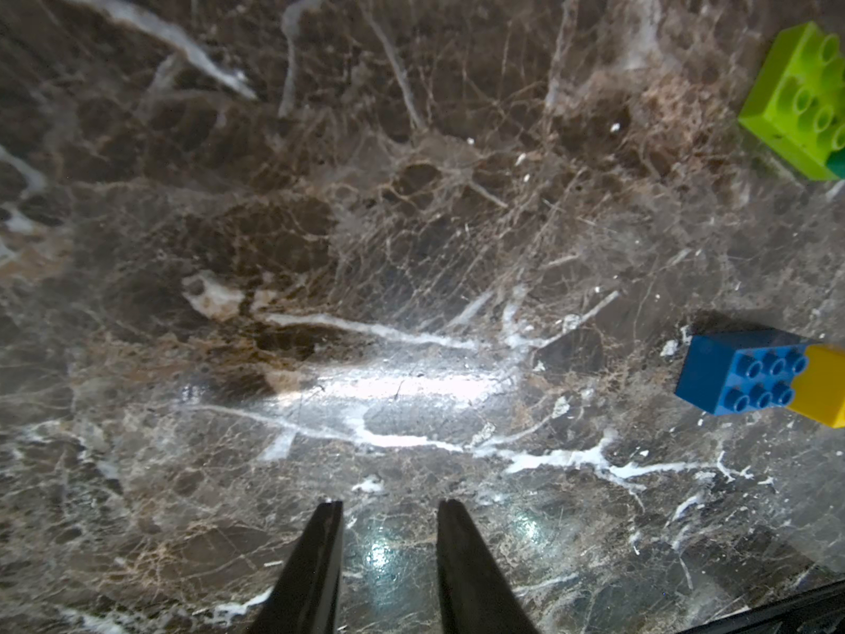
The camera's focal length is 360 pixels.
### What two moves in the plane normal to the approach direction would put the TCP in line with the lime brick at pixel column 796, row 82 in cm? No need to be exact.
Jog 16 centimetres right and 10 centimetres up.

### What about the blue brick at pixel column 740, row 368, within 11 centimetres of the jaw tips? Write 1 for yes and 0 for no.
0

### With 6 centimetres more along my pointing direction, would I still be short of the lime brick at pixel column 796, row 82? Write 1 for yes and 0 for no.
1

